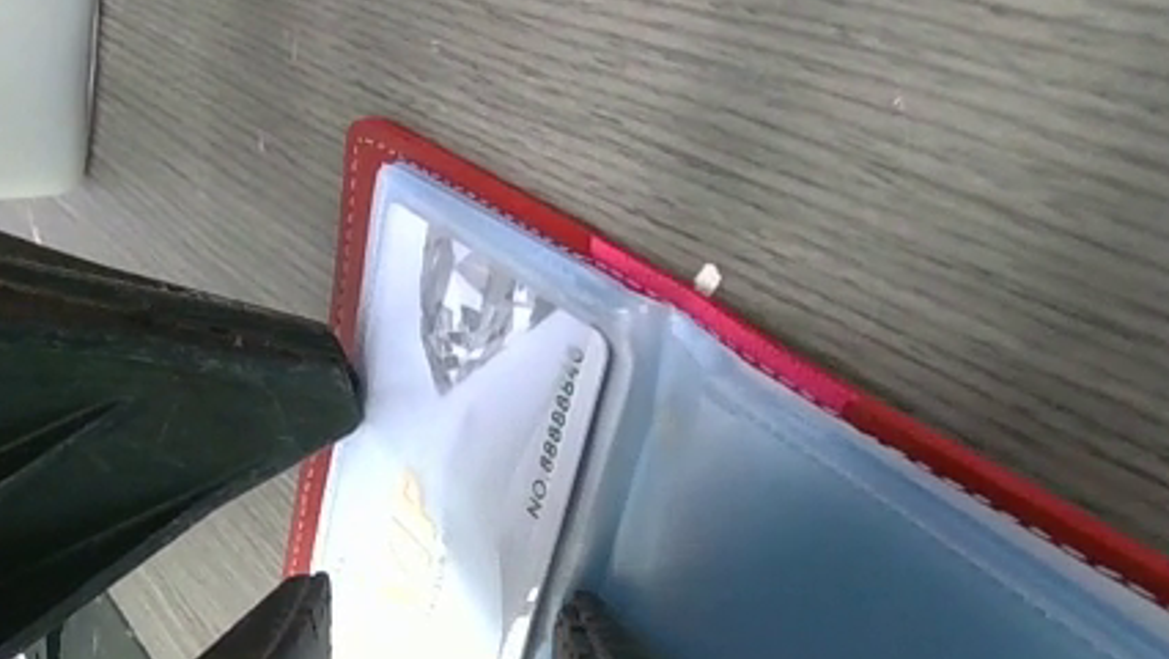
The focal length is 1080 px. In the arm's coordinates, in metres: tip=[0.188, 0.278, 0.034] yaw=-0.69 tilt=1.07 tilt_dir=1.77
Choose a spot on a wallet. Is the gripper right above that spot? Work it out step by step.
Wallet: pixel (577, 429)
Spot straight below the gripper: (520, 584)
Gap right in the image: about 0.009 m
Gap up in the image: about 0.025 m
Image right, in the arm's axes = (cos(yaw), sin(yaw)) = (cos(-0.69), sin(-0.69)) = (0.771, -0.637)
Image up, in the arm's axes = (-sin(yaw), cos(yaw)) = (0.637, 0.771)
Move = gap right * image right + gap up * image up = 0.009 * (0.771, -0.637) + 0.025 * (0.637, 0.771) = (0.023, 0.014) m
New position = tip + move = (0.188, 0.278) + (0.023, 0.014) = (0.211, 0.292) m
Distance to move = sqrt(0.023^2 + 0.014^2) = 0.027 m
Lined up (within 0.02 m)? 0.027 >= 0.02, so no
